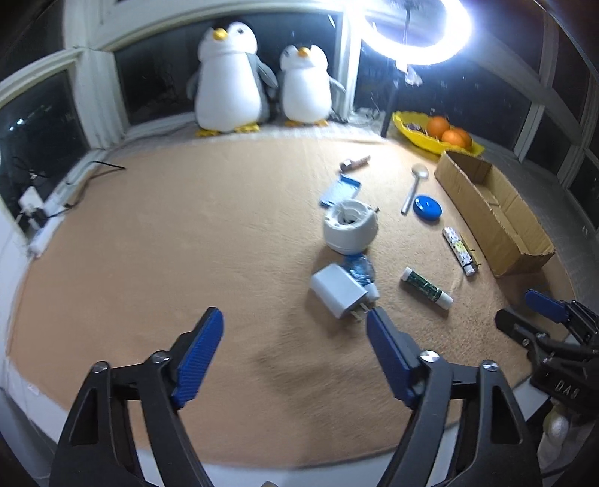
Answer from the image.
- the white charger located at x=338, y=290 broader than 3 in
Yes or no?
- No
